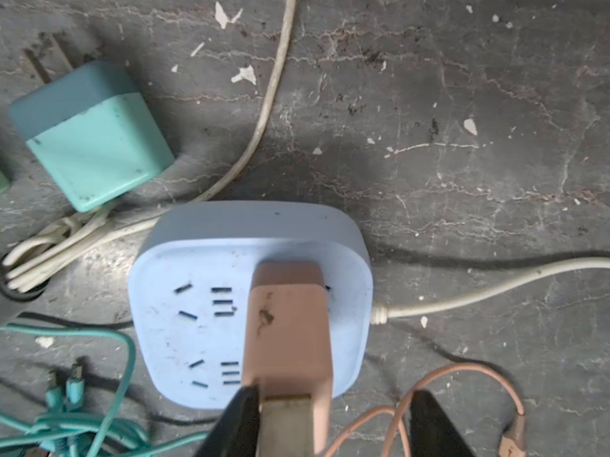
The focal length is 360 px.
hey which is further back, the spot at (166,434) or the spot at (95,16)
the spot at (166,434)
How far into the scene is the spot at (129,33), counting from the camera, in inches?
6.2 in
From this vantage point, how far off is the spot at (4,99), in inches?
6.6 in
